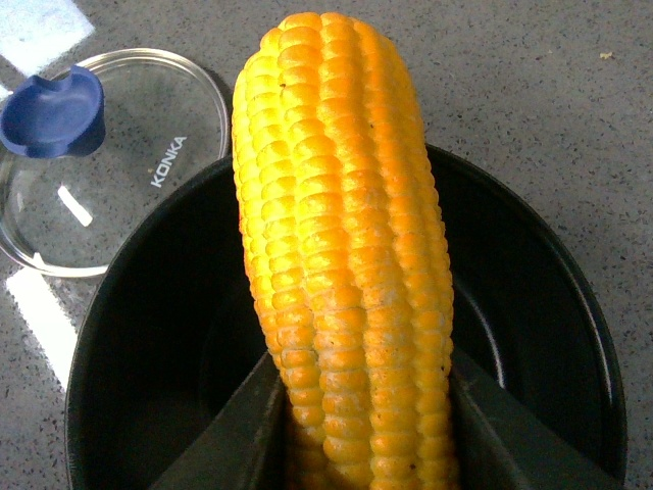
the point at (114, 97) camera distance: 10.4 inches
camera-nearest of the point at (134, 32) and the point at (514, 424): The point at (514, 424)
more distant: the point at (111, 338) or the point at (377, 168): The point at (111, 338)
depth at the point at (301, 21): 3.6 inches
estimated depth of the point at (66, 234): 9.2 inches
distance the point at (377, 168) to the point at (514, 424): 2.0 inches
